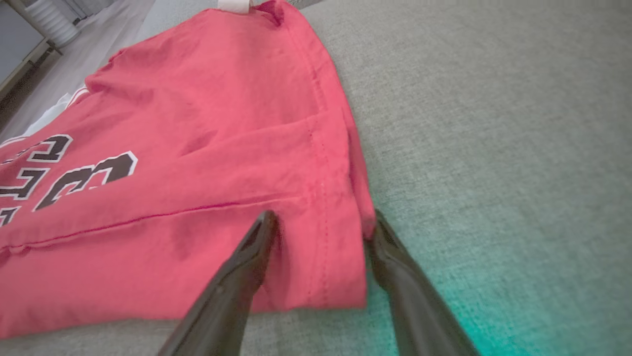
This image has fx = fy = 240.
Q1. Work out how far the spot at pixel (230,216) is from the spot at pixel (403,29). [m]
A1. 0.165 m

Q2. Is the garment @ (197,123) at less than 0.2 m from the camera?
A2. yes

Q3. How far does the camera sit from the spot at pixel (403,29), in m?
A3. 0.161 m

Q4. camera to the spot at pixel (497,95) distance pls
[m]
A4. 0.114 m

